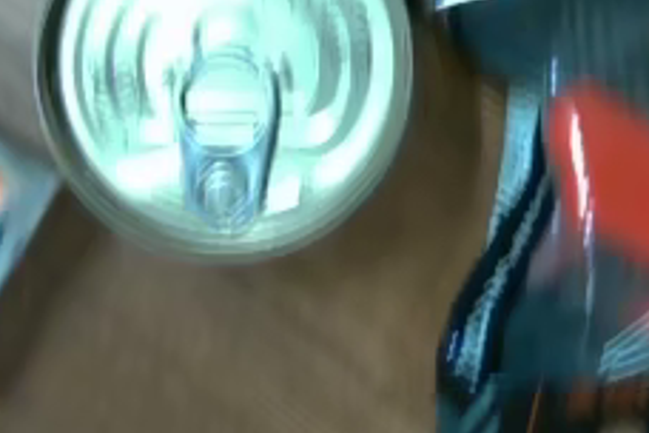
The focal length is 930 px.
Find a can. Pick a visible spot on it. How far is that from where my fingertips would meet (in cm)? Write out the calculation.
Where the fingertips would meet: pixel (424, 422), depth ≈ 9.5 cm
Can: pixel (223, 41), depth ≈ 18.1 cm
Forward = object depth - fingertip depth = 18.1 - 9.5 = 8.6 cm
Right of the fingertips ≈ -3.9 cm
Down from the fingertips ≈ -4.3 cm
Straight-line distance = √(forward² + right² + down²) = √(8.6² + (-3.9)² + (-4.3)²) = 10.4 cm
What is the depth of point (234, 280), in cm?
21.3
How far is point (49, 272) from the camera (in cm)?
21.4
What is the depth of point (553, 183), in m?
0.182
